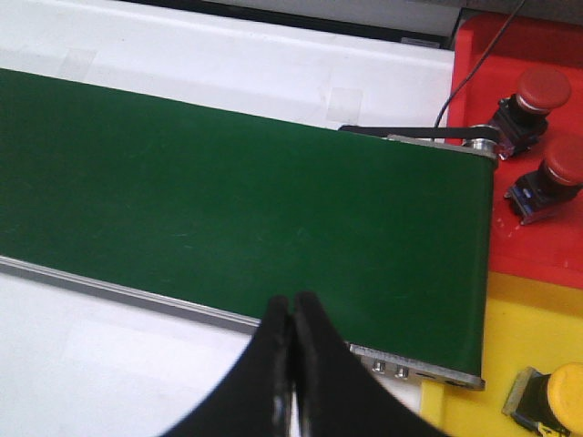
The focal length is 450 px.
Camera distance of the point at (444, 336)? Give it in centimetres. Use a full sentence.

The point at (444, 336) is at a depth of 26.7 cm.

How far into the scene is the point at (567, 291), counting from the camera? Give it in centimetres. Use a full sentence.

The camera is separated from the point at (567, 291) by 31.6 cm.

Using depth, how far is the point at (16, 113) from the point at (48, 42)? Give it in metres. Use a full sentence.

distance from the point at (16, 113) to the point at (48, 42) is roughly 0.171 m

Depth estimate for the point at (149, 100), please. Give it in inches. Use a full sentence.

The estimated depth of the point at (149, 100) from the camera is 13.8 in.

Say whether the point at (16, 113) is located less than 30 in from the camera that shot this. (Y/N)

Y

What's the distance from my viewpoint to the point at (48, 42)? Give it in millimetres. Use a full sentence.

Seen from the camera, the point at (48, 42) lies at a depth of 483 mm.

